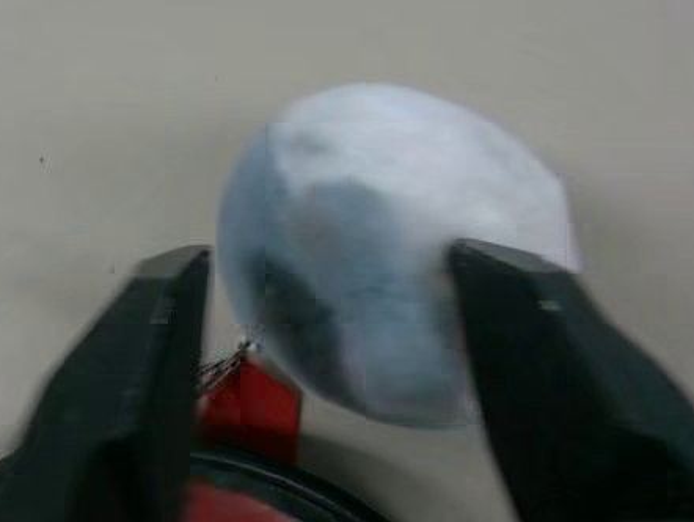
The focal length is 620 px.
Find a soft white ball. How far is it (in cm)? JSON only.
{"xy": [350, 197], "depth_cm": 10.0}
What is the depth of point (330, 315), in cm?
10.5
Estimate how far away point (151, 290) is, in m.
0.080
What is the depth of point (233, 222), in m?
0.119
